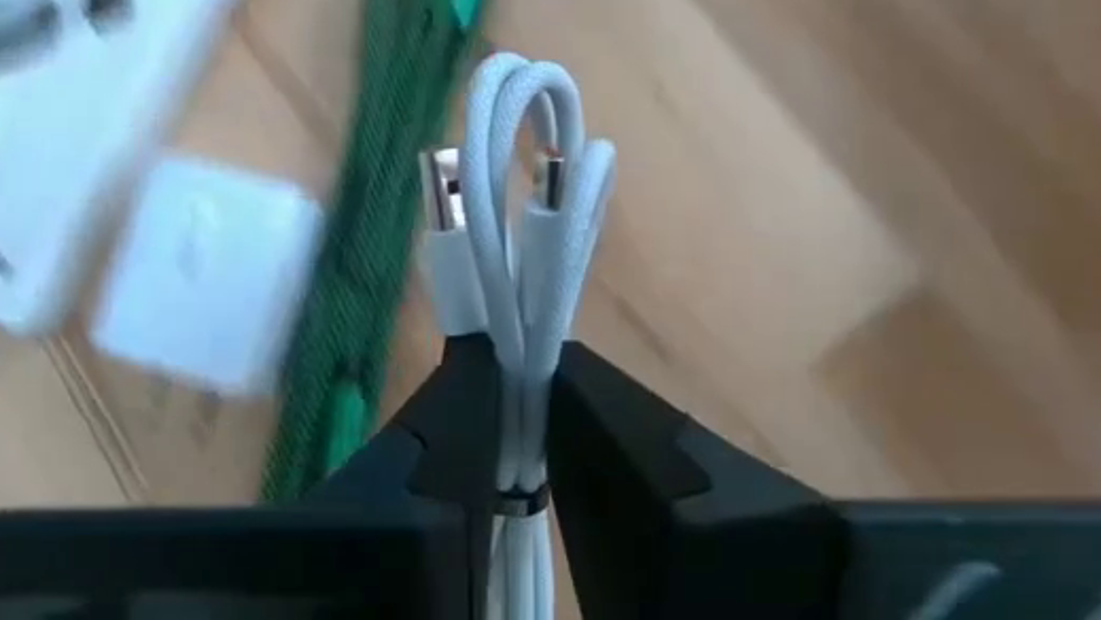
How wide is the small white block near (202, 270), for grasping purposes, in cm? I'd estimate 4.0 cm.
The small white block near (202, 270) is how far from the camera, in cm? The depth is 14.7 cm.
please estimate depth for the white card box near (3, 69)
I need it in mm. 171 mm from the camera.
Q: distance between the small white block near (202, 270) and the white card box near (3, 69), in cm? Straight line: 8.1 cm.
